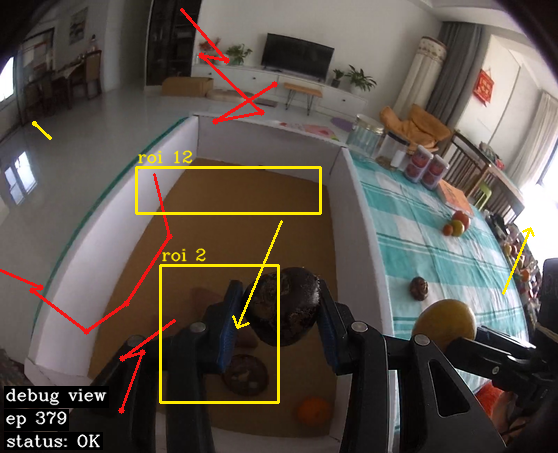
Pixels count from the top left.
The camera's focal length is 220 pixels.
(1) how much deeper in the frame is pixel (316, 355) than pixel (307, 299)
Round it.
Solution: 0.12 m
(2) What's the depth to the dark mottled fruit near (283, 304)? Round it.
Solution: 0.09 m
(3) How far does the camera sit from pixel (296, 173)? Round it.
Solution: 0.43 m
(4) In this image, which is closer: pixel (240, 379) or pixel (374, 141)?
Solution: pixel (240, 379)
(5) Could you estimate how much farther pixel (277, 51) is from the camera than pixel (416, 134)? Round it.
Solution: 0.29 m
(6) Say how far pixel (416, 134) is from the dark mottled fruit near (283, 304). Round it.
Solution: 2.40 m
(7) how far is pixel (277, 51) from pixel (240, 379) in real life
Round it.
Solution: 3.03 m
